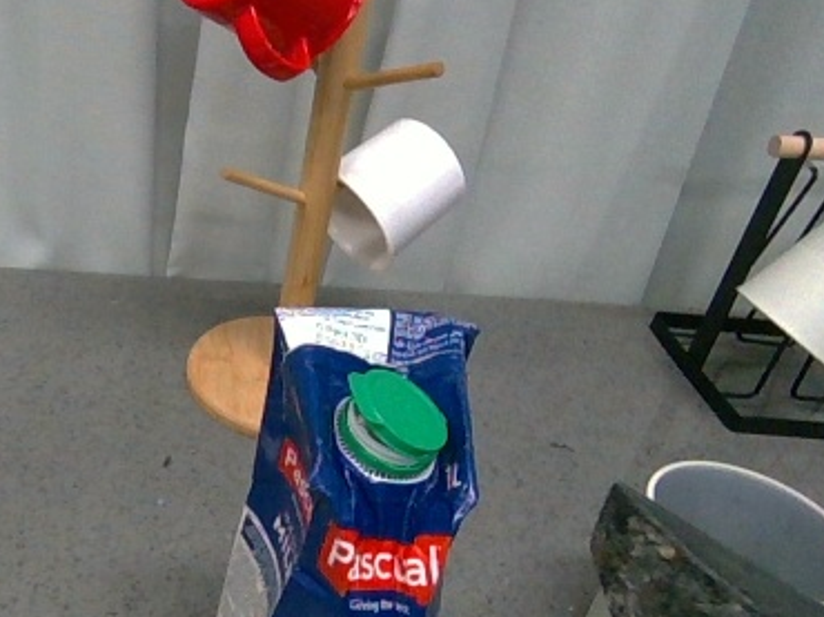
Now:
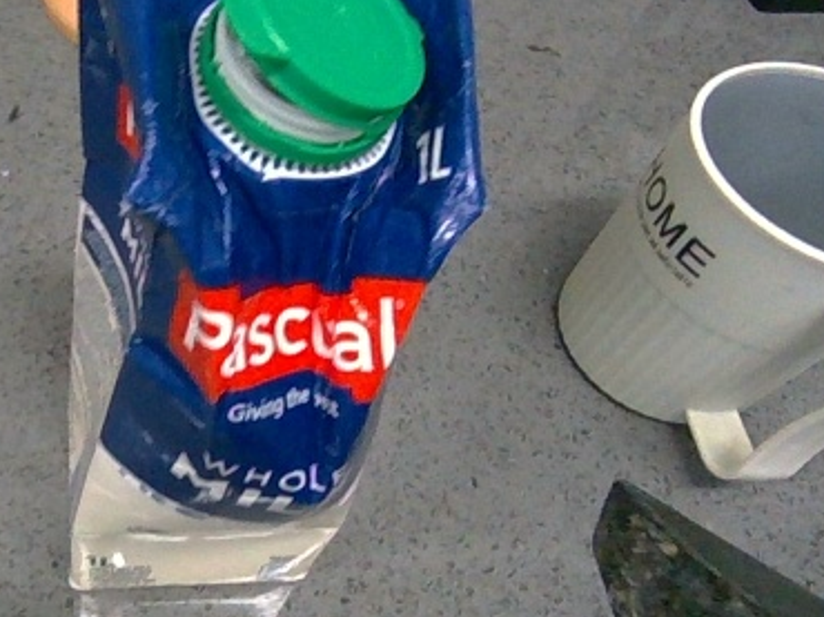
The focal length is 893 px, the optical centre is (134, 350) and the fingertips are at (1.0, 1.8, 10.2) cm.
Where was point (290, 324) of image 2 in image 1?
[382, 561]
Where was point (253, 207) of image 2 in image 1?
[365, 495]
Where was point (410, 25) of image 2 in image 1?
[440, 415]
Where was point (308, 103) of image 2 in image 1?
[393, 445]
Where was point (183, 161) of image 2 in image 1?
[332, 467]
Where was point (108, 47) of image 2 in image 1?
[283, 417]
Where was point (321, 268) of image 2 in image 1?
[399, 529]
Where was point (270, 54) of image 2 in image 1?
[375, 422]
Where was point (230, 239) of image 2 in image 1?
[354, 507]
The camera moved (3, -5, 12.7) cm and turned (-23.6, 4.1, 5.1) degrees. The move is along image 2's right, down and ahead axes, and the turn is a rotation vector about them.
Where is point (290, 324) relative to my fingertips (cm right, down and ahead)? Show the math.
Same point in image 1: (382, 561)
Lens distortion: small
With the camera's turn undone = (382, 561) rotated by (23.6, -4.1, -5.1) degrees = (313, 168)
Parallax in y = 168 - 324 = -156 px
Pixels from centre = 168 - 350 = -182 px
Depth = (focal length × move down - pixels from centre × move ahead) / parallax = (893 × (-5) - (-182) × 12.7) / (-156) = (-4465 - (-2311.4)) / (-156) = -2153.6 / (-156) = 13.8 cm
Right of the camera = (x - centre x) × depth / focal length = (290 - 134) × 13.8 / 893 = 2.4 cm
Down from the camera = (y - centre y) × depth / focal length = (324 - 350) × 13.8 / 893 = -0.4 cm
Offset = (right, down, depth) - fingertips = (2.4, -0.4, 13.8) - (1.0, 1.8, 10.2) = (1.4, -2.2, 3.6) cm
If I closed now, would that point be between the fingertips? no
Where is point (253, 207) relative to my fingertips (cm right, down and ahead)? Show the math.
Same point in image 1: (365, 495)
Lens distortion: small
With the camera's turn undone = (365, 495) rotated by (23.6, -4.1, -5.1) degrees = (297, 103)
Parallax in y = 103 - 207 = -104 px
Pixels from centre = 103 - 350 = -247 px
Depth = (focal length × move down - pixels from centre × move ahead) / parallax = (893 × (-5) - (-247) × 12.7) / (-104) = (-4465 - (-3136.9)) / (-104) = -1328.1 / (-104) = 12.8 cm
Right of the camera = (x - centre x) × depth / focal length = (253 - 134) × 12.8 / 893 = 1.7 cm
Down from the camera = (y - centre y) × depth / focal length = (207 - 350) × 12.8 / 893 = -2.0 cm
Offset = (right, down, depth) - fingertips = (1.7, -2.0, 12.8) - (1.0, 1.8, 10.2) = (0.7, -3.8, 2.6) cm
If I closed now, would that point be between the fingertips? no
